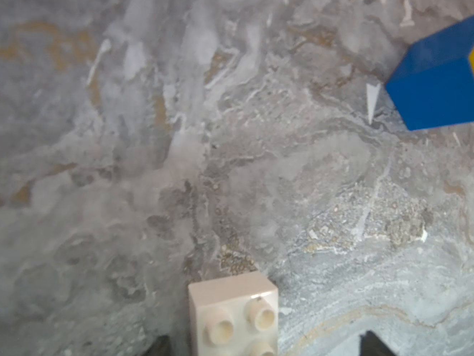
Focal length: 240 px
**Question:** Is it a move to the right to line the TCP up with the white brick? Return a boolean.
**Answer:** False

